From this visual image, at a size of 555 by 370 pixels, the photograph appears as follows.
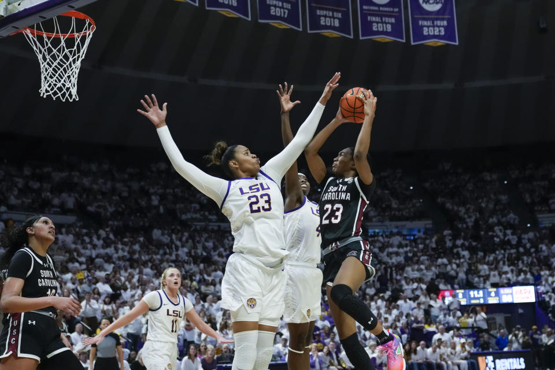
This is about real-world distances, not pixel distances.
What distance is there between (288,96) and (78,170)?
789 inches

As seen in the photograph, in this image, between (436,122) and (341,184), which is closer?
(341,184)

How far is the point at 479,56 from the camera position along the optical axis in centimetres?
2511

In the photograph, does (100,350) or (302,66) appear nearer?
(100,350)

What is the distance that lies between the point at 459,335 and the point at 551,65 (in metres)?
14.2

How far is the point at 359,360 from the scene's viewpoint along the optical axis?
5262mm

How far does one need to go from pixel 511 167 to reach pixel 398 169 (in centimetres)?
529

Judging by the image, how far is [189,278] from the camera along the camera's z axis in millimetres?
18578

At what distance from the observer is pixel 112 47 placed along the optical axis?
22391 millimetres

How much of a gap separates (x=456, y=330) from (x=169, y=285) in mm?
11460

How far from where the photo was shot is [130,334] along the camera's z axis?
13.0m

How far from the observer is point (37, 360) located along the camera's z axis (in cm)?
459

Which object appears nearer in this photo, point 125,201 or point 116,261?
point 116,261

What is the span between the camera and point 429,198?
28.2 meters

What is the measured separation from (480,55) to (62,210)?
17.5 meters

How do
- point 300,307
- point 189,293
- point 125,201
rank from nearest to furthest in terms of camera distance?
point 300,307
point 189,293
point 125,201

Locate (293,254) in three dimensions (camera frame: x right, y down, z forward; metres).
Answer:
(0.16, 0.71, 6.26)

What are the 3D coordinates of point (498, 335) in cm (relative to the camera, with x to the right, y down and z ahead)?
(632, 430, 1744)

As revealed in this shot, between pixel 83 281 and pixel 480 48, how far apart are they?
18.0m

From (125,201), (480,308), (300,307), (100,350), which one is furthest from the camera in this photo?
(125,201)

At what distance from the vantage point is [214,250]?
2209 centimetres

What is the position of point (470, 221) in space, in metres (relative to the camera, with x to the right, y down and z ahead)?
(8.28, 1.57, 26.12)

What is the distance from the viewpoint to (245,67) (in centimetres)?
2469
